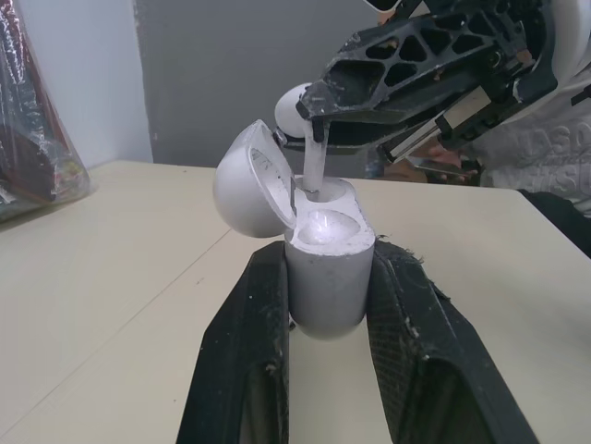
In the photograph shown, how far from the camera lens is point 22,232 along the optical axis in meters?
0.42

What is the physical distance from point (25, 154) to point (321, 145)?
0.49 meters

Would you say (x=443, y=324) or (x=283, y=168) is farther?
(x=283, y=168)

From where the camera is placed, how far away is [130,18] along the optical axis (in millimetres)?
733

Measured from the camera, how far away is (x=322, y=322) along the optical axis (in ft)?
0.27

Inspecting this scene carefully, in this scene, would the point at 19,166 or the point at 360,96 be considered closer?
the point at 360,96

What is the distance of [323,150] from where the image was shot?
0.316ft

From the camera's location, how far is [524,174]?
2.928 feet

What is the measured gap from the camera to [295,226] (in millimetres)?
85

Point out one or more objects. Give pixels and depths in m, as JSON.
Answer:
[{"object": "white earbud case", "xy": [325, 268], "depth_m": 0.076}]

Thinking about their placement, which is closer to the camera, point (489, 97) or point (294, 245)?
point (294, 245)

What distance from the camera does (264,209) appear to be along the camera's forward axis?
0.08 metres

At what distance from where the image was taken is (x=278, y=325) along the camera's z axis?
0.06 m

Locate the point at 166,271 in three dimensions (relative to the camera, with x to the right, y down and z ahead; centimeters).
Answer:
(-12.0, 4.6, 33.4)

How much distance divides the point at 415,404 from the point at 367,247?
3.1 cm

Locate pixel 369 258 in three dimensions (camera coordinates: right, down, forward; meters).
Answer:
(0.016, 0.008, 0.079)

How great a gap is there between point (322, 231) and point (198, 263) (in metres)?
0.29

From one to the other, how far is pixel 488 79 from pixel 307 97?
0.212ft
